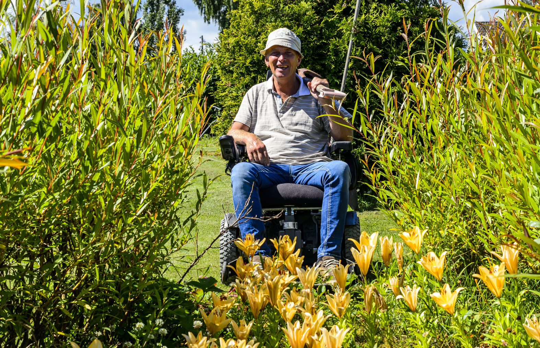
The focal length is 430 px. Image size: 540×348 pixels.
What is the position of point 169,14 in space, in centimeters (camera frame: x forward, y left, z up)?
(2708, 628, 994)

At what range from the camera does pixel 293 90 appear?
132 inches

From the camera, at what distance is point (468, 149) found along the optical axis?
5.25 ft

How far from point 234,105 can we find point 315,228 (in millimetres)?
3723

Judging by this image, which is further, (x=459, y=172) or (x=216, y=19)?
(x=216, y=19)

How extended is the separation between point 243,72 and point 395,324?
4570 millimetres

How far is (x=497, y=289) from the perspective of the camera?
3.49ft

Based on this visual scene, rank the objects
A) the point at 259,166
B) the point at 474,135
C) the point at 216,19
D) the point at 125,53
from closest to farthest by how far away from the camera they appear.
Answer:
the point at 125,53
the point at 474,135
the point at 259,166
the point at 216,19

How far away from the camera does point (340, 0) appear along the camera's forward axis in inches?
209

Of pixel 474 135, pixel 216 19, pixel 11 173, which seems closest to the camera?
pixel 11 173

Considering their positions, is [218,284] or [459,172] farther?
[218,284]

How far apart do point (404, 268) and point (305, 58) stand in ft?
12.7

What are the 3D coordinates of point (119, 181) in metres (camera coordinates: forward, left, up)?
(1.14, 0.40, -0.02)

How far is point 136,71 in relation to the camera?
1.35 metres

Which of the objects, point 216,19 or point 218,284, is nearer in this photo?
point 218,284

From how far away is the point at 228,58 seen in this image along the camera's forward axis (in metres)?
6.40

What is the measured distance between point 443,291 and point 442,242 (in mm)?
664

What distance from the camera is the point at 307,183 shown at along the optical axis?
2.89 metres

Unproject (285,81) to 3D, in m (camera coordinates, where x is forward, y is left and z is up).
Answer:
(3.31, -0.12, 0.70)

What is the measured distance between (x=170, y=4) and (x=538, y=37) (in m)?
31.2

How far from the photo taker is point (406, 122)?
5.93 feet

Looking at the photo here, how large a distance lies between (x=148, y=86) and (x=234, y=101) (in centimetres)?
490

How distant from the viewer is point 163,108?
4.49 feet
